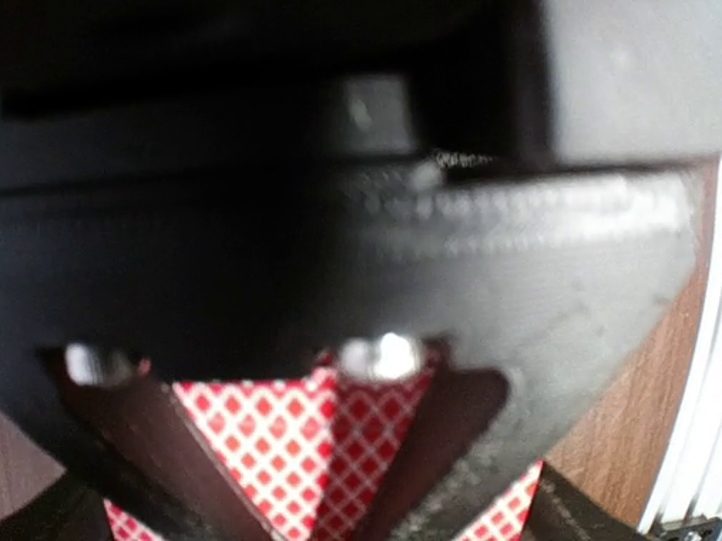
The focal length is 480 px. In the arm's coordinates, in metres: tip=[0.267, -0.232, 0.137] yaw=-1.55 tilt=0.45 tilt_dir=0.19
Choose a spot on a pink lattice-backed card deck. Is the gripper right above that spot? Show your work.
Pink lattice-backed card deck: at (308, 444)
Where the gripper would land: (337, 330)
Offset right in the picture: about 0.001 m
Offset up in the picture: about 0.014 m (as if seen from straight overhead; perspective puts the point's pixel below the landing spot)
Picture right, in the arm's axes = (cos(yaw), sin(yaw)) = (cos(-1.55), sin(-1.55)) = (0.021, -1.000)
Picture up, in the arm's axes = (-sin(yaw), cos(yaw)) = (1.000, 0.021)
Move = offset right * picture right + offset up * picture up = 0.001 * (0.021, -1.000) + 0.014 * (1.000, 0.021) = (0.014, -0.001) m
Goal = tip + move = (0.267, -0.232) + (0.014, -0.001) = (0.281, -0.233) m
Length of the move = sqrt(0.014^2 + (-0.001)^2) = 0.014 m
Lined up (within 0.02 m)? 0.014 < 0.02, so yes
